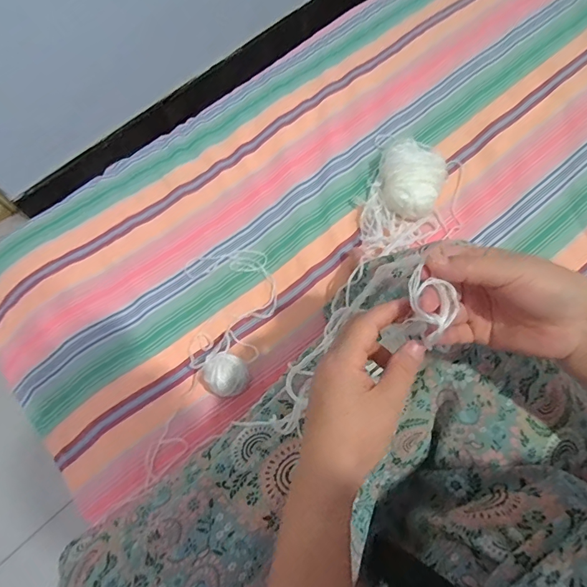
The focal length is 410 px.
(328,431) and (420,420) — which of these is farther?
(420,420)

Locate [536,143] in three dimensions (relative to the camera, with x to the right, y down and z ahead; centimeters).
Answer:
(41.0, -25.3, 68.5)

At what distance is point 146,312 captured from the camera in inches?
22.40

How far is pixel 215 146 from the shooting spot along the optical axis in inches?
27.21

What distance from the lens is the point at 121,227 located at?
0.63 metres

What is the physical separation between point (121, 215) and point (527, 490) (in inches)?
24.79

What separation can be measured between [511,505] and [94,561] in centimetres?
35.9

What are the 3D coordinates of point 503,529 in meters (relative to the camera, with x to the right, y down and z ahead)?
(0.164, 0.185, 0.317)

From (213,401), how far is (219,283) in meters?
0.17

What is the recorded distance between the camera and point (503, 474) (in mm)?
369

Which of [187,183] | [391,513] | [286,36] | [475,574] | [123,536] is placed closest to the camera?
[475,574]

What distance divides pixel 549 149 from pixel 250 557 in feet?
2.46

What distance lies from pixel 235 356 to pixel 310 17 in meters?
1.44

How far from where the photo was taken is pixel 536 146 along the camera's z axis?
27.05 inches

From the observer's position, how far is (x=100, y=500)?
49.9 centimetres

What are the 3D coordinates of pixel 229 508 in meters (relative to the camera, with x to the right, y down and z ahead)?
(-0.057, 0.193, 0.364)

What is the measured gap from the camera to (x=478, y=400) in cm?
37.6

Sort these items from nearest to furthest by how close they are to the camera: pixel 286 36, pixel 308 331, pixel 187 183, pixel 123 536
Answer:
pixel 123 536
pixel 308 331
pixel 187 183
pixel 286 36

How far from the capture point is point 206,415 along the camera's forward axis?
0.51 m

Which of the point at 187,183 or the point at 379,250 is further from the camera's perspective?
the point at 187,183

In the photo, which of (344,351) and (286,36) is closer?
(344,351)

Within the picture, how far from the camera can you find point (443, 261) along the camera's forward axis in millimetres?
282

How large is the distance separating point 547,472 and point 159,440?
16.39 inches
